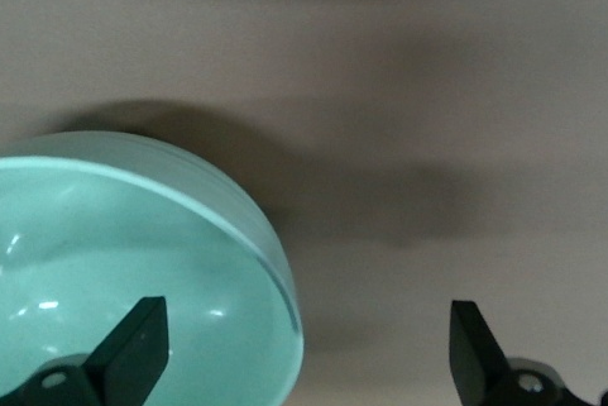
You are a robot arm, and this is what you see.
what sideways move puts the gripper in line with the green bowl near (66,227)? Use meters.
Left by 0.096 m
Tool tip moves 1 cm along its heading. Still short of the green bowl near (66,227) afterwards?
Yes
